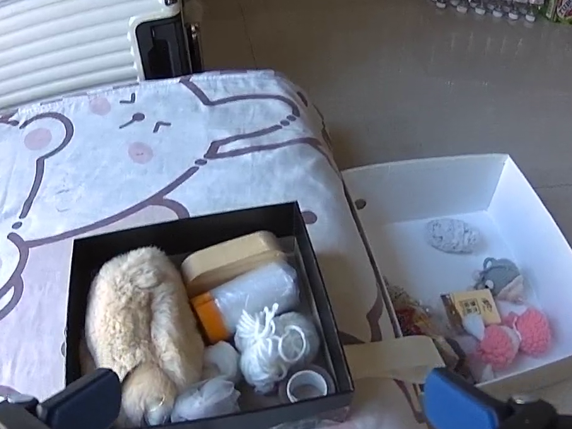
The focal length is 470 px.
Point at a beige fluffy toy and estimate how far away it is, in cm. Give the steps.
Pixel: (135, 316)
Edges: (90, 354), (196, 320)
Size in pixels = √((196 − 90)² + (354 − 320)²) = 111 px
Actual size ≈ 8.4 cm
Depth = focal length × actual size / size in pixels = 470 × 8.4 / 111 = 35.6 cm
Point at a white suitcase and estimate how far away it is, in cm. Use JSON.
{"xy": [34, 27], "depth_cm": 54.6}
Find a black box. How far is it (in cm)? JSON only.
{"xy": [80, 273], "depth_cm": 37.1}
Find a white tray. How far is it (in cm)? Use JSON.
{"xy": [545, 222], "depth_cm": 55.0}
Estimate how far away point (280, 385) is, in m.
0.35
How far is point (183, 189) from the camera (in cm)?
51.0
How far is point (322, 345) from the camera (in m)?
0.36
